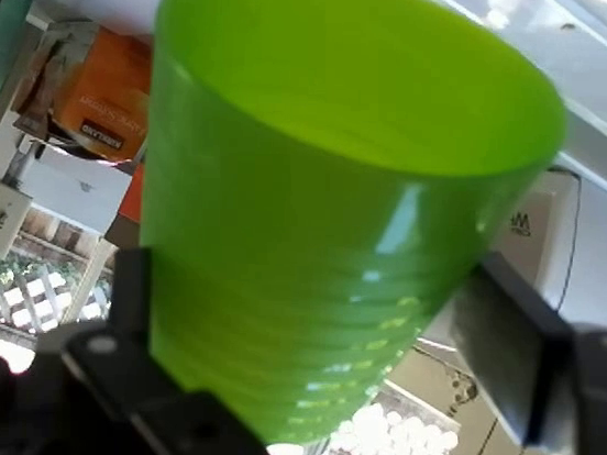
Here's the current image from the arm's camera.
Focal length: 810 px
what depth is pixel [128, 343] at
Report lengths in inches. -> Close to 4.7 in.
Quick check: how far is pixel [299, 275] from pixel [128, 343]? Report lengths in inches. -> Around 1.3 in, point to point.
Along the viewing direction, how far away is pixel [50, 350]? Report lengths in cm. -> The depth is 12.2 cm.
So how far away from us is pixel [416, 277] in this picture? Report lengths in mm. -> 142 mm.
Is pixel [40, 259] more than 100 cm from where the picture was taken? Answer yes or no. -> yes
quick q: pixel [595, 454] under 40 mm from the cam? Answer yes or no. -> no
